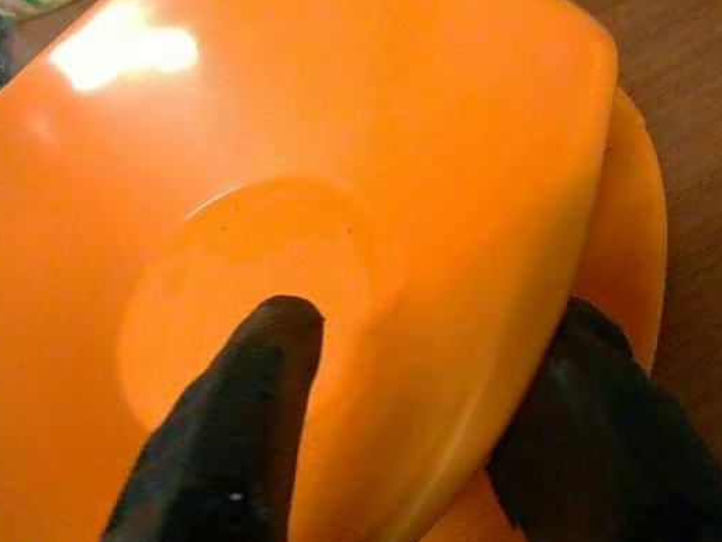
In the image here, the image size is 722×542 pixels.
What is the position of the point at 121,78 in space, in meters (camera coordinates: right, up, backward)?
(-0.080, 0.065, -0.188)

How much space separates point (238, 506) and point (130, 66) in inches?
6.72

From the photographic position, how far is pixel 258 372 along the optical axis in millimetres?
72

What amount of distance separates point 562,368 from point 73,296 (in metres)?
0.168

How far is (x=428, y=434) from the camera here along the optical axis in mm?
73

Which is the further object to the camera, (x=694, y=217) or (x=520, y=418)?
(x=694, y=217)

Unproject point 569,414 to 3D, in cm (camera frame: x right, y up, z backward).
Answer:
(2.4, -1.7, -6.5)

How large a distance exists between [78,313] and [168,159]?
58 mm

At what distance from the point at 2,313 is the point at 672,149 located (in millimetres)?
206

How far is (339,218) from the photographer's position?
0.157 meters

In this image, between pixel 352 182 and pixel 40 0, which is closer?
pixel 352 182

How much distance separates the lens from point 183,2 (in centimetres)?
17.8

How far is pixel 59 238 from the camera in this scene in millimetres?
189

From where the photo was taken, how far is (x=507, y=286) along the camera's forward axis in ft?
0.247

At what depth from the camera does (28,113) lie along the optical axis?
0.621 ft

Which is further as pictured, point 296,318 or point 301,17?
point 301,17

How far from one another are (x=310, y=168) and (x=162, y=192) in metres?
0.057

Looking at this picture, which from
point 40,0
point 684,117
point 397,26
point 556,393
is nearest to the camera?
point 556,393

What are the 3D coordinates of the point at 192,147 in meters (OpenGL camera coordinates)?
(-0.057, 0.041, -0.188)

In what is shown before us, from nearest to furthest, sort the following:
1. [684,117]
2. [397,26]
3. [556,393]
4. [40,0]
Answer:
[556,393] → [397,26] → [684,117] → [40,0]

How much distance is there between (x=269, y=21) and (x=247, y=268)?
0.074 m

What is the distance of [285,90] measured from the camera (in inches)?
6.69

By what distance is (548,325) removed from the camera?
0.071m
